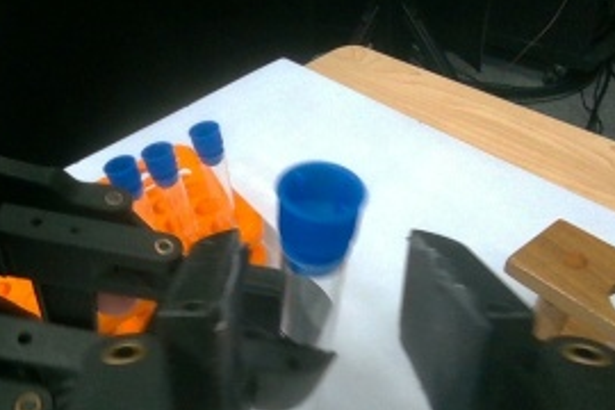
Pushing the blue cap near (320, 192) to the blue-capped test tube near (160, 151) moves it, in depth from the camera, farther
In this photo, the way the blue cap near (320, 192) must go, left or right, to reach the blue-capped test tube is left.
